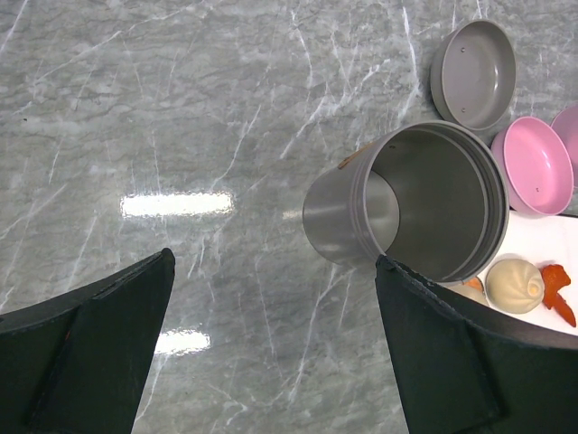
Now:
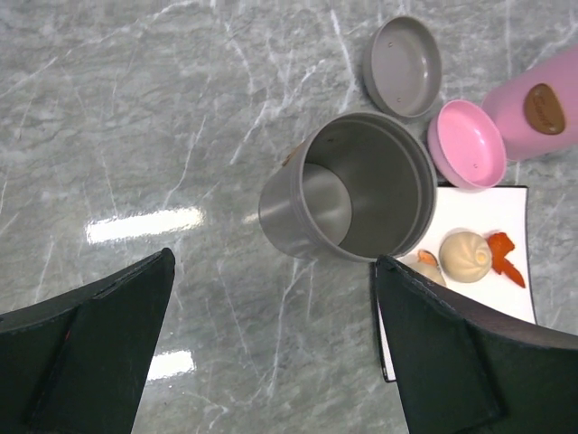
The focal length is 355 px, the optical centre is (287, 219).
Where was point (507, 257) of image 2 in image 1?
[560, 291]
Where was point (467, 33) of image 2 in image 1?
[547, 44]
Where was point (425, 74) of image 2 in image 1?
[496, 85]
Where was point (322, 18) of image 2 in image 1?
[393, 15]
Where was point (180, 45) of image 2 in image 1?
[243, 30]
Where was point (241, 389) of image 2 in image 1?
[263, 389]
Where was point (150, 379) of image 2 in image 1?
[174, 366]
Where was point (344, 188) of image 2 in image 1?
[394, 197]
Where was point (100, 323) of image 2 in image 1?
on the gripper
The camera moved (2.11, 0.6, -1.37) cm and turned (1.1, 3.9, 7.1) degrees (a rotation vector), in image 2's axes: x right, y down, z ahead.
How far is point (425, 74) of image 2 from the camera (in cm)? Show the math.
Same point in image 1: (496, 85)
Lens distortion: small
Corrected for the turn = (496, 85) rotated by (-1.1, -3.9, -7.1) degrees = (447, 75)
Parallax in x = 447 - 425 = 22 px
Pixels from centre = 447 - 287 = 160 px
Depth = (focal length × move right - pixels from centre × move ahead) / parallax = (355 × 2.11 - 160 × (-1.37)) / 22 = (749.05 - (-219.2)) / 22 = 968.25 / 22 = 44.0 cm
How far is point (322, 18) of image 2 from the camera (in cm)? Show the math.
Same point in image 1: (393, 15)
Lens distortion: small
Corrected for the turn = (393, 15) rotated by (-1.1, -3.9, -7.1) degrees = (342, 17)
Parallax in x = 342 - 322 = 20 px
Pixels from centre = 342 - 287 = 55 px
Depth = (focal length × move right - pixels from centre × move ahead) / parallax = (355 × 2.11 - 55 × (-1.37)) / 20 = (749.05 - (-75.35)) / 20 = 824.4 / 20 = 41.2 cm
